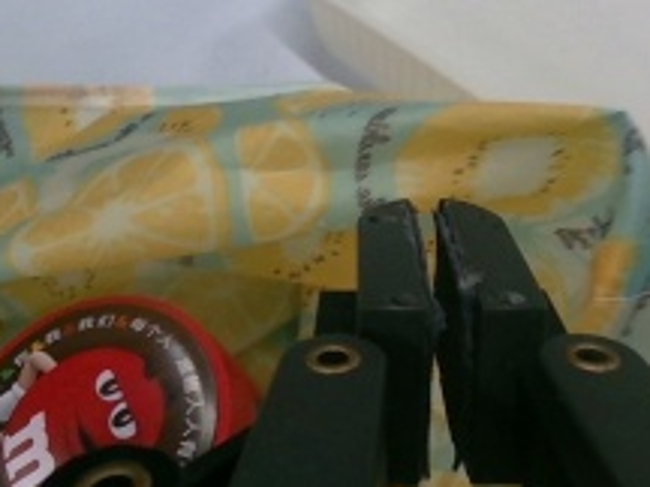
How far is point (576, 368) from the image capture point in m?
0.069

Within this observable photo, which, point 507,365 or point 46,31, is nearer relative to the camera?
point 507,365

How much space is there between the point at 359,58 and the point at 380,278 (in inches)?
7.91

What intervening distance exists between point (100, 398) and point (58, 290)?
0.043m

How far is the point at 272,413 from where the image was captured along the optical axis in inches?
2.52

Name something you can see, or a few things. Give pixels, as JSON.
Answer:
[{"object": "cloth", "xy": [203, 193]}]

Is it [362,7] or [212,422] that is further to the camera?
[362,7]

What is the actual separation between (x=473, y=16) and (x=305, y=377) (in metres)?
0.252

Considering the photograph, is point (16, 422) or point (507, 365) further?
point (16, 422)

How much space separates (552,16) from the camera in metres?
0.273

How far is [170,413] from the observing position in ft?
0.439

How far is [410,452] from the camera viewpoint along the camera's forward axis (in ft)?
0.260

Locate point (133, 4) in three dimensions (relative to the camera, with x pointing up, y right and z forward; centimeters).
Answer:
(12.1, -9.5, 33.8)

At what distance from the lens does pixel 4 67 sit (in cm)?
33.2

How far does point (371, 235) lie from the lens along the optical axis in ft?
0.318

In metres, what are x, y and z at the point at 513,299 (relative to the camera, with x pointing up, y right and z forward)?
(-0.007, 0.023, 0.077)

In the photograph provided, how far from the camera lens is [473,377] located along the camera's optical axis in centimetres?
7.8

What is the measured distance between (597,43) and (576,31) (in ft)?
0.036
